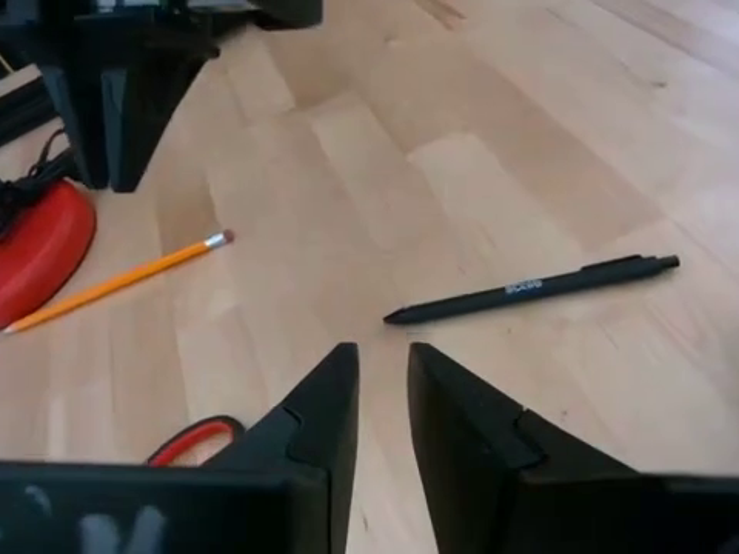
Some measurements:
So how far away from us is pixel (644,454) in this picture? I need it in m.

0.216 metres

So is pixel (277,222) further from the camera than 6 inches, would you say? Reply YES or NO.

YES

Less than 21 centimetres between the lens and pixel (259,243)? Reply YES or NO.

NO

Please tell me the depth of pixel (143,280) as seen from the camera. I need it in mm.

346 millimetres

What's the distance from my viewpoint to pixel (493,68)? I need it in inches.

15.2 inches

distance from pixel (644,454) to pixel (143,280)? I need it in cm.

31.4 centimetres

